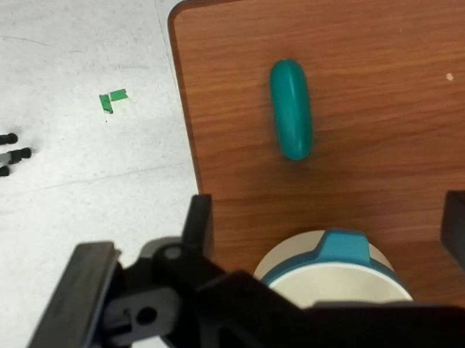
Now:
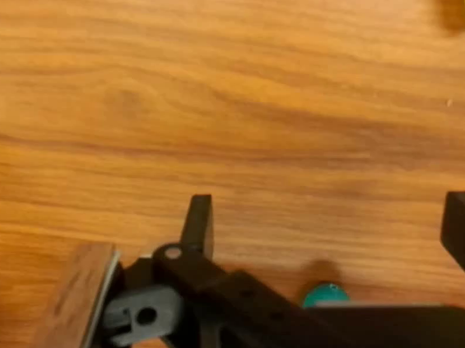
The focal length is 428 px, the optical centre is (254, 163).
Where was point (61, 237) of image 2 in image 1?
hidden
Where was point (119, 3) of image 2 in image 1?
out of view
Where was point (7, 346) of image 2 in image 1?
hidden
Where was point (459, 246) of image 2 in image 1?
on the gripper
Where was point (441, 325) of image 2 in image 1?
on the gripper
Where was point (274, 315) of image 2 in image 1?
on the gripper
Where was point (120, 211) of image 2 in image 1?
out of view
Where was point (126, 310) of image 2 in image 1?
on the gripper
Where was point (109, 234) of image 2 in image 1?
out of view
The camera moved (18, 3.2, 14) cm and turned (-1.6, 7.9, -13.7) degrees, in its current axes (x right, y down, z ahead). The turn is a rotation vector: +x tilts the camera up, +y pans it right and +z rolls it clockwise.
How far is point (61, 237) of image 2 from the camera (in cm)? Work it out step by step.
Same point in image 1: hidden, so can't triangulate
Depth by eye ≈ 21.4 cm
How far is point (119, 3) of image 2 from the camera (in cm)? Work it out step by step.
Same point in image 1: out of view, so can't triangulate
Depth by eye ≈ 17.7 cm
